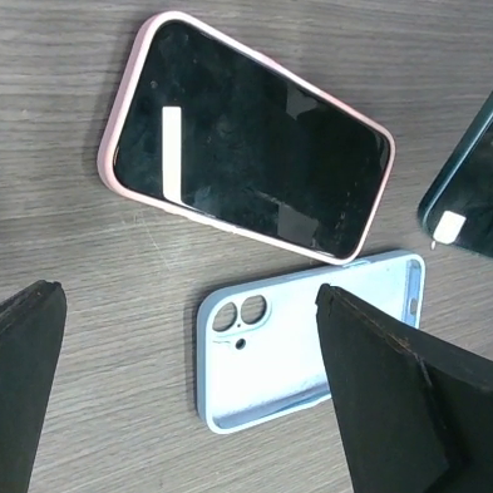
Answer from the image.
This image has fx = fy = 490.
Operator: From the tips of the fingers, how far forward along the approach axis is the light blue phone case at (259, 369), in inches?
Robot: 1.1
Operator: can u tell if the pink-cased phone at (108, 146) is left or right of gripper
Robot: left
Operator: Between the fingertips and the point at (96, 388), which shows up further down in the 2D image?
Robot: The point at (96, 388).
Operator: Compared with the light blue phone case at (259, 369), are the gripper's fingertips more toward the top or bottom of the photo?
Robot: Top.
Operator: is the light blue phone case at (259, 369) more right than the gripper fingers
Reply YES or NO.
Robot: YES.
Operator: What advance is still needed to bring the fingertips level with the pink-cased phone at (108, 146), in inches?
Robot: 2.5
